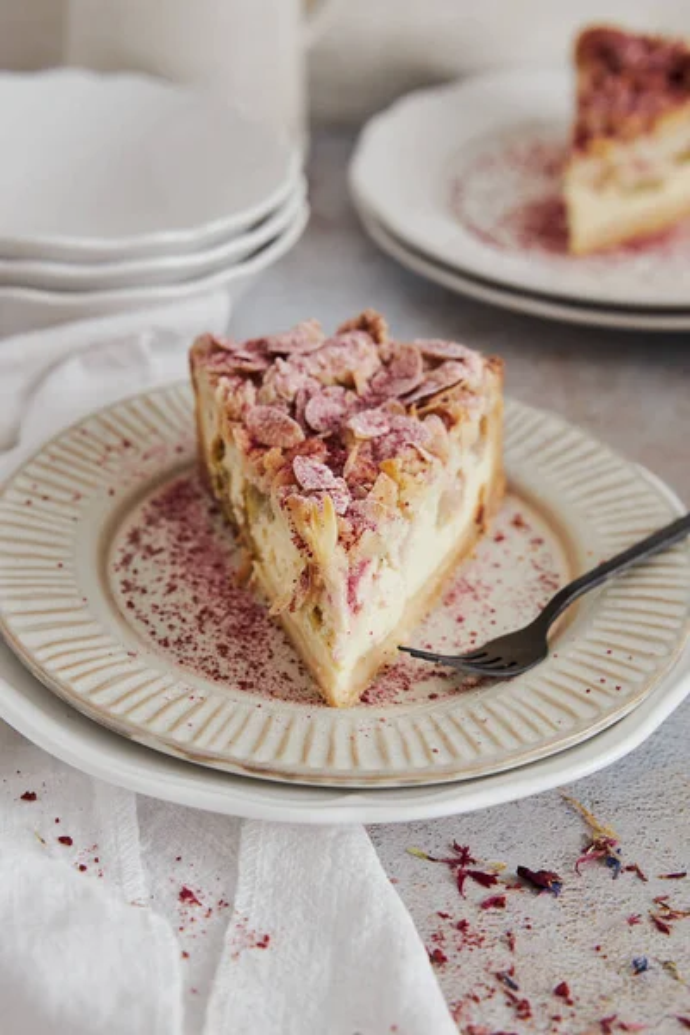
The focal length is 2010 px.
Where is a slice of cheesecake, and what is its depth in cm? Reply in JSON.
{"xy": [351, 478], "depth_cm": 53.8}
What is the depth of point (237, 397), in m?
0.57
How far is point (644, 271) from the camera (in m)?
0.75
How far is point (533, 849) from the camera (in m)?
0.50
